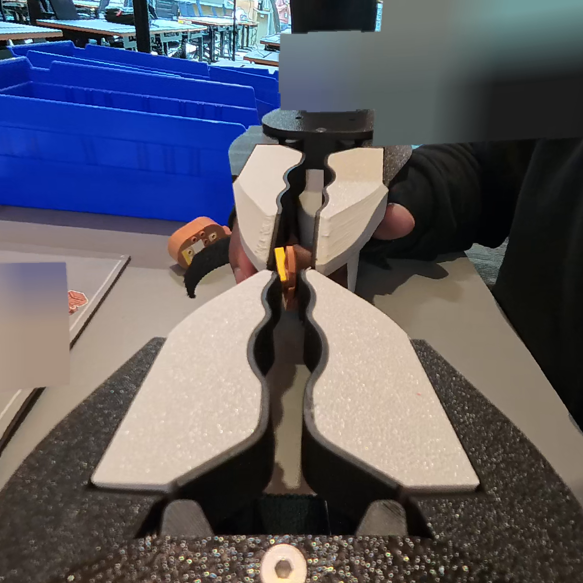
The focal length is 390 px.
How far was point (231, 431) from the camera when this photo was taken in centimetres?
7.0

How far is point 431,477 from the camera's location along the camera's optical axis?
0.207 ft

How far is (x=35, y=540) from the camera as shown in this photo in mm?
54

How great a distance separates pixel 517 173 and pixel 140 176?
13.51 inches

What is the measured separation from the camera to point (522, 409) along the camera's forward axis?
0.24 meters

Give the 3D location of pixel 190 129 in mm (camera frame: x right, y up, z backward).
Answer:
(-86, 137, -334)

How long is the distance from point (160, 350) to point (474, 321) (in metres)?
0.29

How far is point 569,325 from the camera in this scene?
0.26 m

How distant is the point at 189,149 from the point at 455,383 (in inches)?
12.84

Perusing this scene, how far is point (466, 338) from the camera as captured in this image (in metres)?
0.30

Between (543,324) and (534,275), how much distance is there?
0.04m

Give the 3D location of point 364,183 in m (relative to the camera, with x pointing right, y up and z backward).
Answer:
(0.032, 0.046, -0.169)

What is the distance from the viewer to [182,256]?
313 millimetres

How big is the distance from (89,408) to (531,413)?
0.849 feet

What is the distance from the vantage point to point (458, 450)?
2.65 inches

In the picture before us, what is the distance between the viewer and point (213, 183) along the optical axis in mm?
368

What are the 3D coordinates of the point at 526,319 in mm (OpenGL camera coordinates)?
(185, -23, -304)
